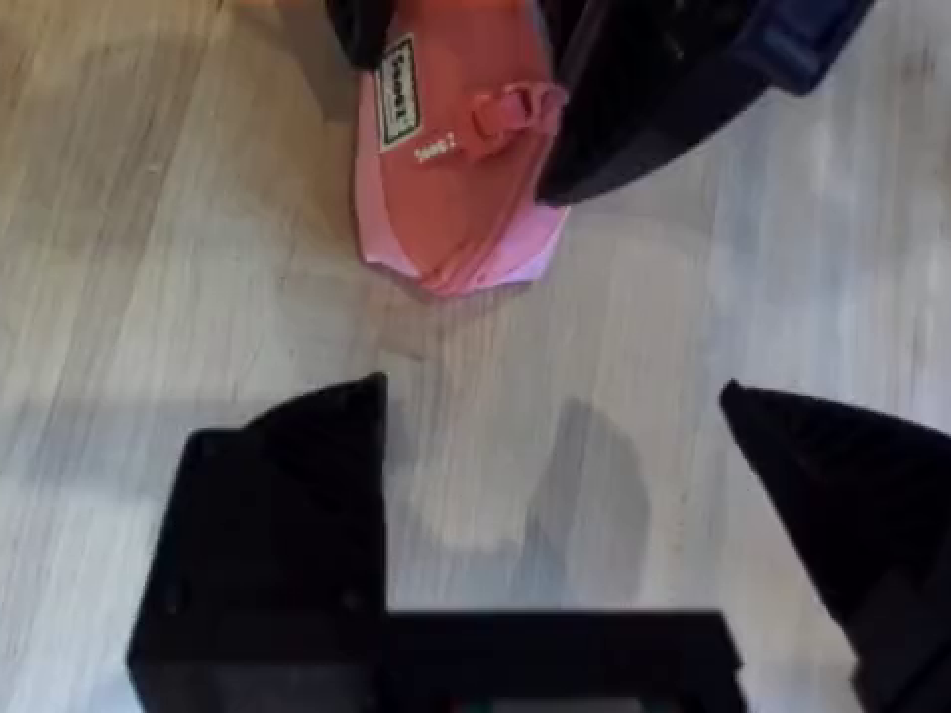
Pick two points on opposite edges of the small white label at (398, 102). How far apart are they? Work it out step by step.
Physical span: about 3.4 cm
Edges: (396, 43), (400, 142)
Apparent span = sqrt((400 - 396)^2 + (142 - 43)^2) = 99 px
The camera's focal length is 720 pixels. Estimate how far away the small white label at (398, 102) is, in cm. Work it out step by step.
Depth = focal length * physical span / apparent span = 720 * 3.4 / 99 = 24.7 cm
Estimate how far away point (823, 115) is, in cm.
35.1
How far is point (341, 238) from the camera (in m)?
0.282
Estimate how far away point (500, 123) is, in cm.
21.9
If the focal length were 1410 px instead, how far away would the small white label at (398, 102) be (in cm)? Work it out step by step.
Depth = focal length * physical span / apparent span = 1410 * 3.4 / 99 = 48.4 cm
